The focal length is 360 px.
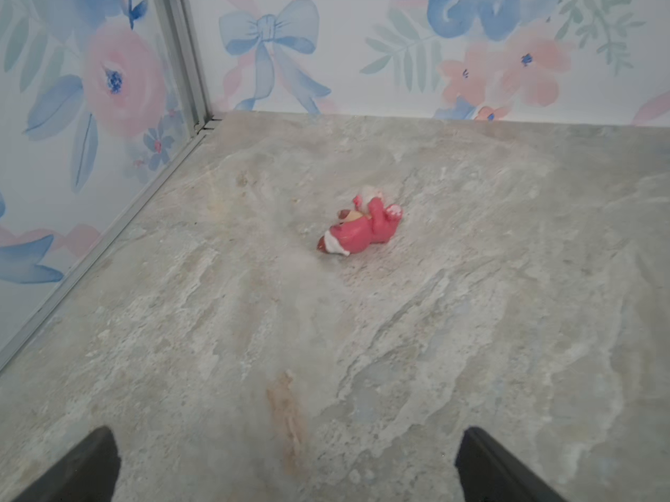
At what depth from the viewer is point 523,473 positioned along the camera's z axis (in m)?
0.08

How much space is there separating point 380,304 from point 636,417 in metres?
0.15

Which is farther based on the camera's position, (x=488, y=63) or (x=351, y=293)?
(x=488, y=63)

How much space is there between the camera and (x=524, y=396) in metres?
0.23

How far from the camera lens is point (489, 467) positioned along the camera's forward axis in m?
0.09

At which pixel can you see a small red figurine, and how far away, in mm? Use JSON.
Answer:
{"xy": [360, 228], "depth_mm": 285}

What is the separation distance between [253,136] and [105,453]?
0.42 m

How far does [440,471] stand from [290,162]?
31.6cm

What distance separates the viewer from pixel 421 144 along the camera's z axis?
1.433ft

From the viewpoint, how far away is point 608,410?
22.3 centimetres

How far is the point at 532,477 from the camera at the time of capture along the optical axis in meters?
0.08

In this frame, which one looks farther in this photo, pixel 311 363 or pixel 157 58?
pixel 157 58

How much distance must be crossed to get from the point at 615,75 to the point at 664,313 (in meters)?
0.32

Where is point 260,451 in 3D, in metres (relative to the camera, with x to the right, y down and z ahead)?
(-0.043, 0.105, 0.198)

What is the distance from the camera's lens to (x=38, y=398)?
21.2 cm

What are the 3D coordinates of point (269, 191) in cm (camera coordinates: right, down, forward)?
(-7.1, -5.9, 37.1)

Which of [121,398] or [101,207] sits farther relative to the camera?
[101,207]

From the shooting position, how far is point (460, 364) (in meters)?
0.24
